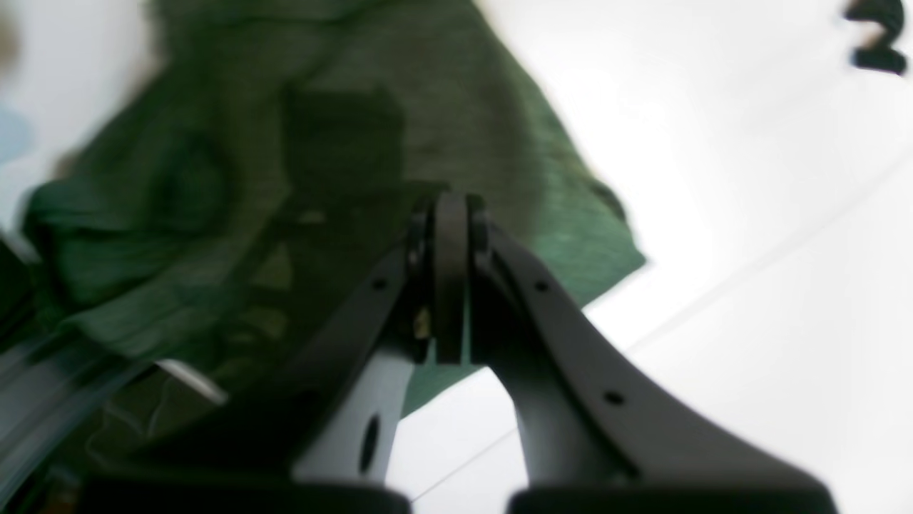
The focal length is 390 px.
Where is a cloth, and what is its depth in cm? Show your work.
Location: (328, 109)
Opposite edges: (28, 237), (550, 108)
Span in the image = √((550 − 28)² + (237 − 108)²) = 538 px
Physical span ≈ 24.4 cm
Depth = focal length × physical span ÷ span in the image = 390 × 24.4 ÷ 538 = 17.7 cm
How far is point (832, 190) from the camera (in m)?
0.194
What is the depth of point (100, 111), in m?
0.173
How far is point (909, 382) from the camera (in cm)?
23.9
